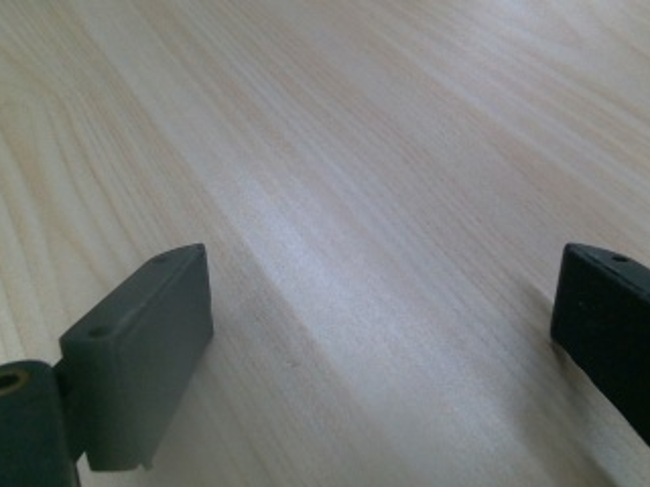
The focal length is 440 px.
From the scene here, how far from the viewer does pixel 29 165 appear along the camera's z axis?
0.428ft

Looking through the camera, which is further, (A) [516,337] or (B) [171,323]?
(A) [516,337]

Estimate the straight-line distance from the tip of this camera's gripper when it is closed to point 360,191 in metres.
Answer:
0.023

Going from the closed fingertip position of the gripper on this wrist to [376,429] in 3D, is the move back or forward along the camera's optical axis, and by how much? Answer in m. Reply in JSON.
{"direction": "back", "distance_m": 0.020}

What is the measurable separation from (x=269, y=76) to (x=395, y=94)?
1.64 inches

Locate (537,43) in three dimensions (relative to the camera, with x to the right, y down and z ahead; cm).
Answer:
(7.3, -6.9, 14.8)

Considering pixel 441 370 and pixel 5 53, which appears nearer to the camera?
pixel 441 370

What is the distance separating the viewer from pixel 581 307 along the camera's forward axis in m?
0.076

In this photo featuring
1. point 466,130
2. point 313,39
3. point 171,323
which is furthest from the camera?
point 313,39

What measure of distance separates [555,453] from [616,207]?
6.7cm

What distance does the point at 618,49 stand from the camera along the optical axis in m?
0.145

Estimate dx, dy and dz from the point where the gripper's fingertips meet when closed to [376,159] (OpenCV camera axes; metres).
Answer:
(0.002, -0.031, 0.015)

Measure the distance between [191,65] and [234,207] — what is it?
0.061 metres

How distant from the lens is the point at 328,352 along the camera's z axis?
0.100 meters

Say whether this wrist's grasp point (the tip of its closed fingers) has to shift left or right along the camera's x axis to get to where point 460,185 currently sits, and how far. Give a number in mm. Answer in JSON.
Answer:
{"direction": "right", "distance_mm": 24}

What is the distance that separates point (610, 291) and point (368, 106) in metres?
0.090

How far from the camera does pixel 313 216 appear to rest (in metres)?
0.118

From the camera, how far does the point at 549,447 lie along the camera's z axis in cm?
8.8

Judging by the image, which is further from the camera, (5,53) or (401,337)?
(5,53)

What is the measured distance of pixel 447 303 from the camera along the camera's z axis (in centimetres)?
10.4

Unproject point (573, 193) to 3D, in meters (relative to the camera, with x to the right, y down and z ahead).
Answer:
(0.068, -0.014, 0.118)

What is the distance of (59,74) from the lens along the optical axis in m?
0.149

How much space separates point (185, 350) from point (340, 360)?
0.116 ft

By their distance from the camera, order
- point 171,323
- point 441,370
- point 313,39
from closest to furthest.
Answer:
point 171,323, point 441,370, point 313,39

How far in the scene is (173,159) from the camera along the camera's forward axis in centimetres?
12.9

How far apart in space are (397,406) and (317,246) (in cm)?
4.3

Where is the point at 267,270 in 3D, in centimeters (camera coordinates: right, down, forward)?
(-1.4, 0.7, 11.1)
